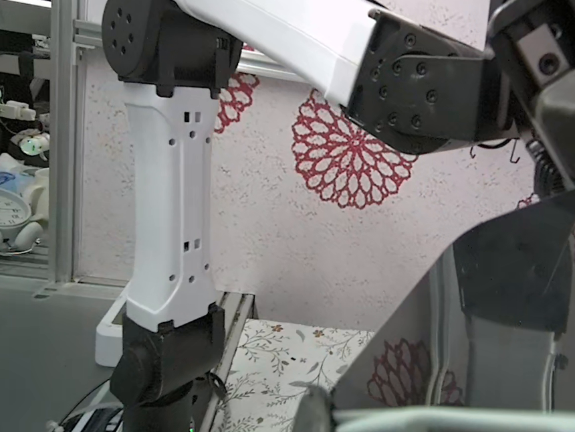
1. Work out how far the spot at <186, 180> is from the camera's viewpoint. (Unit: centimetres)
About 38.9 centimetres.
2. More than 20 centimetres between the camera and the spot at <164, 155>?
Yes.
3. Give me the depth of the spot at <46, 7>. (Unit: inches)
About 31.6 inches.
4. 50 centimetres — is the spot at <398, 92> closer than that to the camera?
Yes.
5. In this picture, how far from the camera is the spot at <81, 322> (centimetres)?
About 69.9 centimetres.
